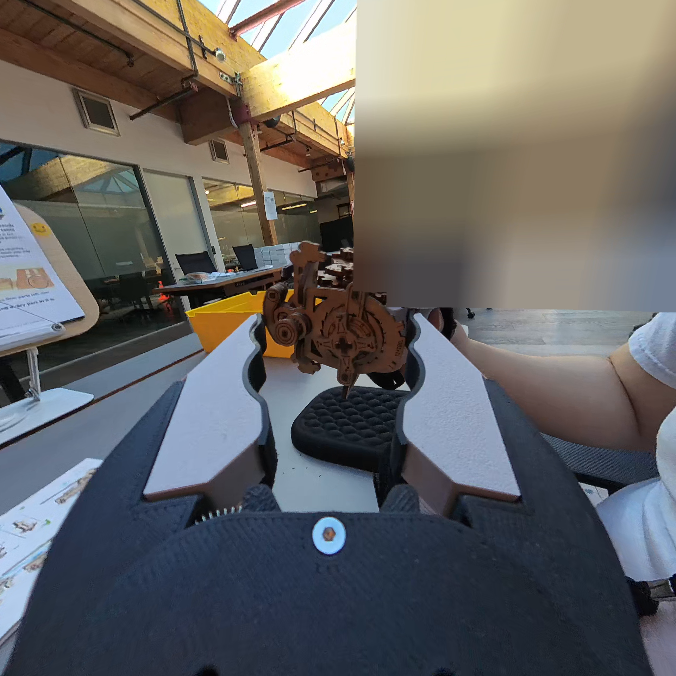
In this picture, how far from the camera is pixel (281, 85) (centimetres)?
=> 398.5 cm
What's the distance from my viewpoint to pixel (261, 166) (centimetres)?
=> 461.8 cm
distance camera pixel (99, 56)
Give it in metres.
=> 3.420 m
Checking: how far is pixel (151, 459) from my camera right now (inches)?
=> 2.6 in
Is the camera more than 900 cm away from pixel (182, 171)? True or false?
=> False
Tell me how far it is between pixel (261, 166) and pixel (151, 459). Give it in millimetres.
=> 5485 mm
